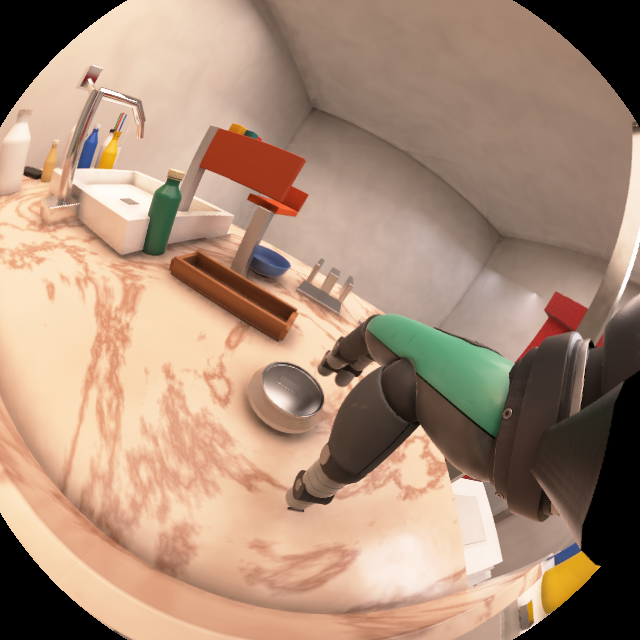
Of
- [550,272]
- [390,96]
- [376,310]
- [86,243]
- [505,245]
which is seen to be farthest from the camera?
[505,245]

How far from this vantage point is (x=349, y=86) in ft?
4.885

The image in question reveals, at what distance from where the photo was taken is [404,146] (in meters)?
2.352

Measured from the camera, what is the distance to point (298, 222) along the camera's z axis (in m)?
3.197

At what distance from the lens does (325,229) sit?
125.65 inches

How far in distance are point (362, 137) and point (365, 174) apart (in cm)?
62.7

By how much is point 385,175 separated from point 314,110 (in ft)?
5.112

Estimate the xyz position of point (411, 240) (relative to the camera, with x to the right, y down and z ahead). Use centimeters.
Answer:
(138.2, -120.1, 306.7)

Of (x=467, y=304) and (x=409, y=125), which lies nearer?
(x=409, y=125)

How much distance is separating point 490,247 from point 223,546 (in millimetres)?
4228

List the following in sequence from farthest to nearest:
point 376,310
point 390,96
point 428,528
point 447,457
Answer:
point 390,96, point 376,310, point 428,528, point 447,457

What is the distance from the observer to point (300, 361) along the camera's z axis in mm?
331

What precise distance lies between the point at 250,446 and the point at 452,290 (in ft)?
12.669

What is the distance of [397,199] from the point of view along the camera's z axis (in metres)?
2.854

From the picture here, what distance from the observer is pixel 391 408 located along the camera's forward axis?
8.8 centimetres

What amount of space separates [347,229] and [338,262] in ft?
1.734

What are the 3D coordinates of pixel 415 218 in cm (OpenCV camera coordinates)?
(142.6, -151.6, 292.3)

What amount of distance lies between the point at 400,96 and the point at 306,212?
213.7 centimetres

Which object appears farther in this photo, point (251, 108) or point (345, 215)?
point (345, 215)

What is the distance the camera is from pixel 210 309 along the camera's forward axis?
1.020 ft

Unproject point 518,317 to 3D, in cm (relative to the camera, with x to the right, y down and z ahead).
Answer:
(233.3, -2.9, 192.4)

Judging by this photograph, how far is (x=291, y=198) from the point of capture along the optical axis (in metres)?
0.501

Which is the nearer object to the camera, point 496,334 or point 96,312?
point 96,312
